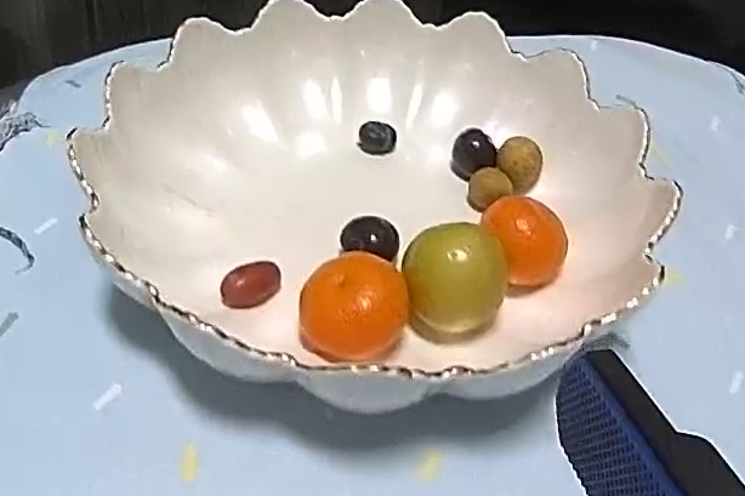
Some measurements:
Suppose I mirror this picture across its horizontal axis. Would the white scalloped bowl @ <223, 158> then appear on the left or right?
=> left
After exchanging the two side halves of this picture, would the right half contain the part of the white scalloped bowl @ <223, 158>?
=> yes
